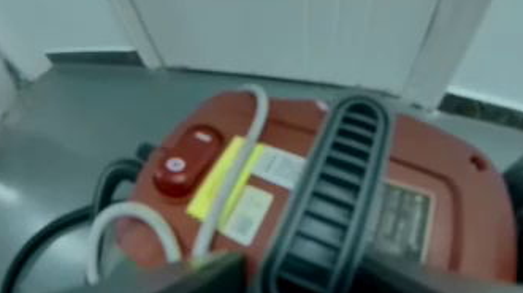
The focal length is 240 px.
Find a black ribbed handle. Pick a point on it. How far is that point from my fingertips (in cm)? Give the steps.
Where the fingertips would meet: pixel (305, 244), depth ≈ 11.0 cm
Black ribbed handle: pixel (320, 190), depth ≈ 9.0 cm
Ahead = object depth - fingertip depth = 9.0 - 11.0 = -2.0 cm
Right of the fingertips ≈ 0.4 cm
Down from the fingertips ≈ -3.2 cm
Total distance = √(ahead² + right² + down²) = √((-2.0)² + 0.4² + (-3.2)²) = 3.8 cm
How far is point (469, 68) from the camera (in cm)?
55.6
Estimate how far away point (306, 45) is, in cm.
65.4
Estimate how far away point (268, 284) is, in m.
0.075
